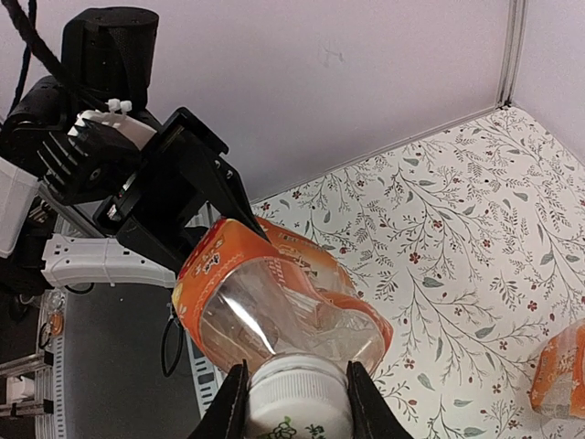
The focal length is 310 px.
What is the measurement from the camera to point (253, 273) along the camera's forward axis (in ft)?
0.37

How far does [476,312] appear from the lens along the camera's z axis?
0.38m

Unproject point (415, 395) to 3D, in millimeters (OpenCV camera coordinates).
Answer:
(159, 233, 342)

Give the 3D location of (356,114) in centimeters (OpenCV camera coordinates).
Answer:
(12.4, -20.3, 58.2)

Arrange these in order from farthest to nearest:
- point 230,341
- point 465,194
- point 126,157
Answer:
point 465,194
point 126,157
point 230,341

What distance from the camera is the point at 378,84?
21.35 inches

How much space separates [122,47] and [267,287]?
180 millimetres

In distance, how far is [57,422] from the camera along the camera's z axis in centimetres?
41.2

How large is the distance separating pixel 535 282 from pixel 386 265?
0.25 meters

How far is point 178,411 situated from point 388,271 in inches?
15.53

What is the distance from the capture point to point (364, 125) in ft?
1.99

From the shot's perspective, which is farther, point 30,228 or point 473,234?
point 473,234

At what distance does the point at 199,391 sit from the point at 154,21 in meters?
0.47

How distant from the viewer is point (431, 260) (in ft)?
1.47

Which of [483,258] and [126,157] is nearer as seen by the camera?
[126,157]

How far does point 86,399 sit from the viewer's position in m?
0.43

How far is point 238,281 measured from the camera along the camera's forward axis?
0.11m
